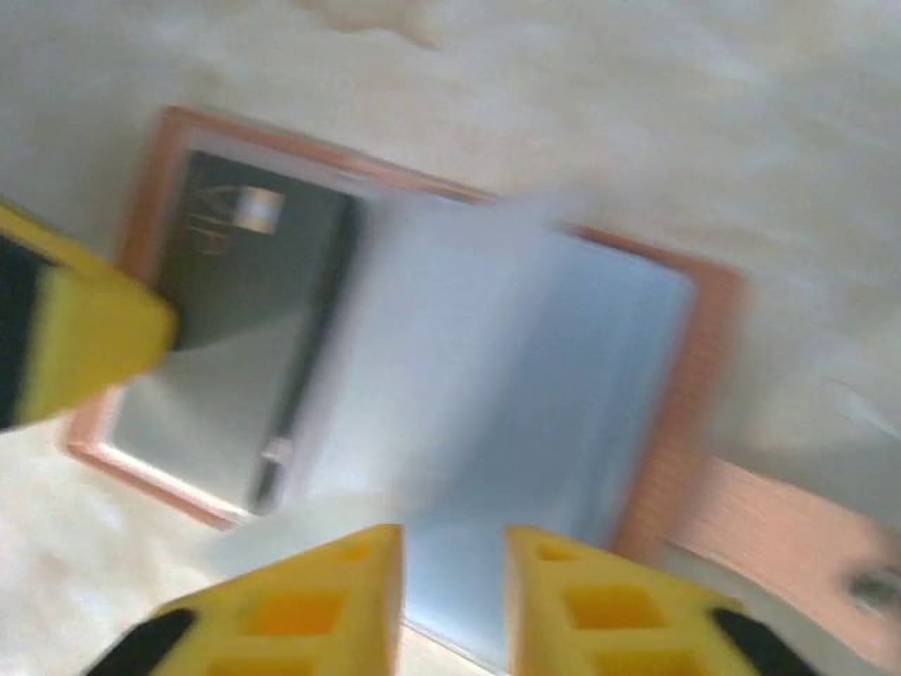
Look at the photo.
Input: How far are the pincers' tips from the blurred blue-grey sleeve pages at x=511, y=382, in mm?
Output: Approximately 45 mm.
